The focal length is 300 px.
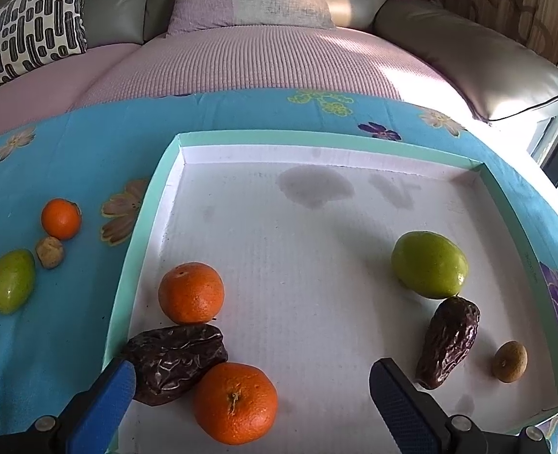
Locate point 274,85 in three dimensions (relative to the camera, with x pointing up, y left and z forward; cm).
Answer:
(20.2, 0.2, 38.9)

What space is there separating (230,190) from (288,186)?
0.045 meters

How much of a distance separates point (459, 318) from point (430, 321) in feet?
0.101

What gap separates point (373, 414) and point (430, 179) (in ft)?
0.703

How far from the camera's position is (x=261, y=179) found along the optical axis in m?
0.236

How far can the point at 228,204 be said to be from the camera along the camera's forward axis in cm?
21.7

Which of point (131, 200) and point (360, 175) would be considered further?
point (360, 175)

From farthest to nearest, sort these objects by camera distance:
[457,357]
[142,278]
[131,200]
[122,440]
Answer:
[131,200] > [142,278] > [457,357] > [122,440]

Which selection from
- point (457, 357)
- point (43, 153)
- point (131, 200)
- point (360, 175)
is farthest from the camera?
point (43, 153)

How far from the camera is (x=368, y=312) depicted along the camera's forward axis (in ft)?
0.553

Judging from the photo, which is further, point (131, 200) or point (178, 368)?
point (131, 200)

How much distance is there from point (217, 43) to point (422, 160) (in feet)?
1.488

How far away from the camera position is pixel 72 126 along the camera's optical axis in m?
0.307

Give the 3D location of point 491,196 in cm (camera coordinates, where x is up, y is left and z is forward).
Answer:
(3.8, -20.4, 23.3)

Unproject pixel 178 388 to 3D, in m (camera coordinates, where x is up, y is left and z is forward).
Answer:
(-0.072, 0.045, 0.115)

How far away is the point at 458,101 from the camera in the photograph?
444 mm

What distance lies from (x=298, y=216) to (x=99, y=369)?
165 mm

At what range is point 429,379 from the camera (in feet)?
0.428

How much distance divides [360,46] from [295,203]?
47.8 centimetres

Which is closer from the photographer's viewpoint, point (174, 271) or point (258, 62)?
point (174, 271)

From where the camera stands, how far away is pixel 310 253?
0.193m

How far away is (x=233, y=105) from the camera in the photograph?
1.054 ft

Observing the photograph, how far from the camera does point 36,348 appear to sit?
13.5 centimetres
